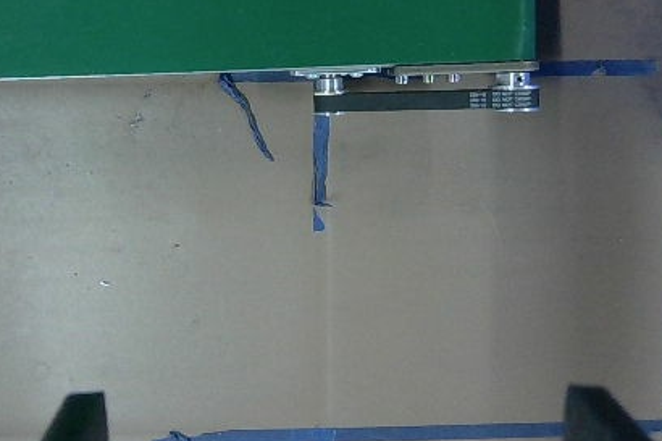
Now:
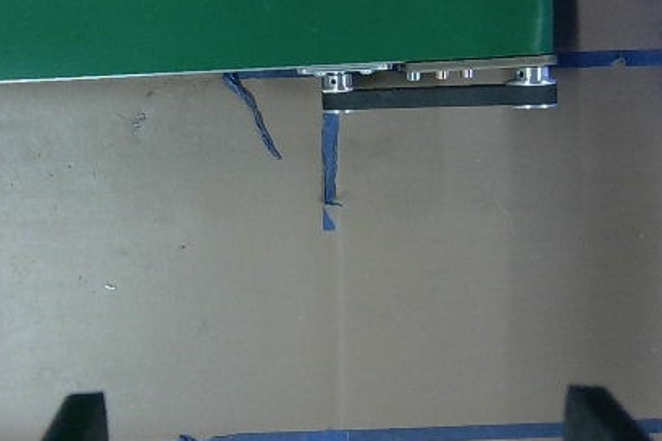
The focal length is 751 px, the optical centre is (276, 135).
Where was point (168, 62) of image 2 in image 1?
[166, 62]
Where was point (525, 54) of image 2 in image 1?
[509, 59]
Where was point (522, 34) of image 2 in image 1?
[506, 41]
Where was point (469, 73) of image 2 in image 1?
[454, 78]
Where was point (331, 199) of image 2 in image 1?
[322, 200]
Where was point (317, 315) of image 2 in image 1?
[306, 314]
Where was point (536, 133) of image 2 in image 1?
[520, 139]
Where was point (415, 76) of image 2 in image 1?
[403, 80]
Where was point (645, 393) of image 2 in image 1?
[625, 394]
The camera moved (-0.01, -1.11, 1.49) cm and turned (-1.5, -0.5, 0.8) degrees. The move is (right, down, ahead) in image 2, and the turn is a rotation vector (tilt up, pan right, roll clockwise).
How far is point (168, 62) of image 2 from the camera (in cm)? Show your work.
Same point in image 1: (166, 62)
Lens distortion: small
With the camera's turn undone = (166, 62) rotated by (1.5, 0.5, -0.8) degrees = (171, 44)
Shift in y = 44 − 62 = -18 px
Pixels from centre = 44 − 135 = -91 px
Depth = (focal length × move down − pixels from centre × move ahead) / shift = (751 × (-1.11) − (-91) × 1.49) / (-18) = (-833.61 − (-135.59)) / (-18) = -698.02 / (-18) = 38.8 cm
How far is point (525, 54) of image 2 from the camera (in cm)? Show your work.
Same point in image 1: (509, 59)
Lens distortion: small
With the camera's turn undone = (509, 59) rotated by (1.5, 0.5, -0.8) degrees = (516, 36)
Shift in y = 36 − 54 = -18 px
Pixels from centre = 36 − 135 = -99 px
Depth = (focal length × move down − pixels from centre × move ahead) / shift = (751 × (-1.11) − (-99) × 1.49) / (-18) = (-833.61 − (-147.51)) / (-18) = -686.1 / (-18) = 38.1 cm
